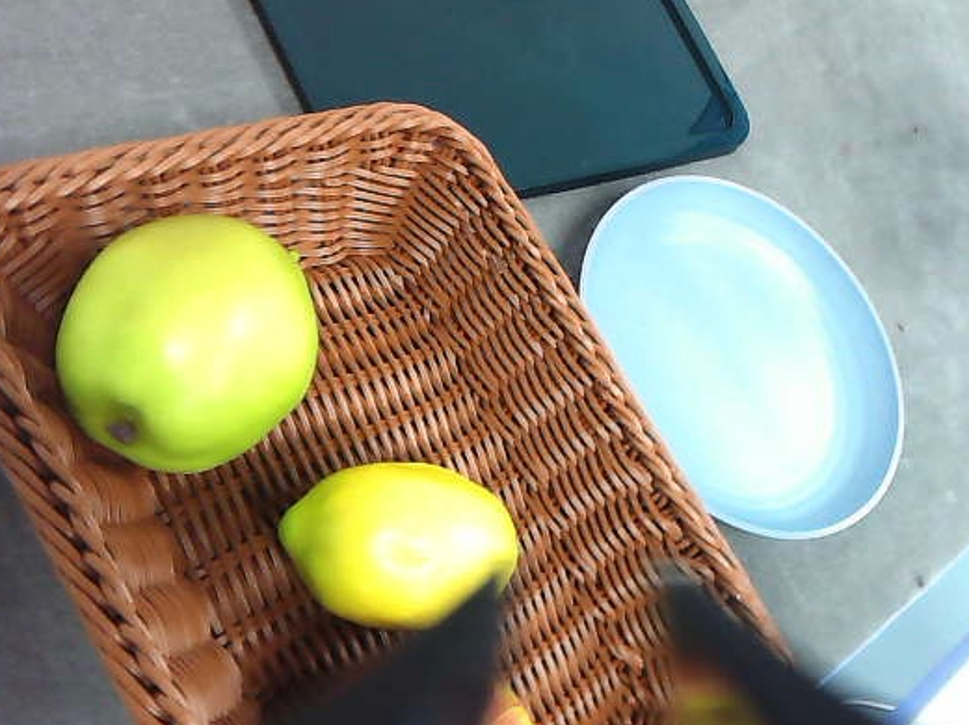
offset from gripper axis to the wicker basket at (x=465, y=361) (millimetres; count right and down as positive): [-51, 35]
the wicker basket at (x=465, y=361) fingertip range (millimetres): 239
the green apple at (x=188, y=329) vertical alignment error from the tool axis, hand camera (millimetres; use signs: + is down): -8
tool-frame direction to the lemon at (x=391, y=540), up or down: down
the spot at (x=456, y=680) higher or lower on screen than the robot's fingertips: lower
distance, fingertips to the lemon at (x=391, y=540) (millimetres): 144
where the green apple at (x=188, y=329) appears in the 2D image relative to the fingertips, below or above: above
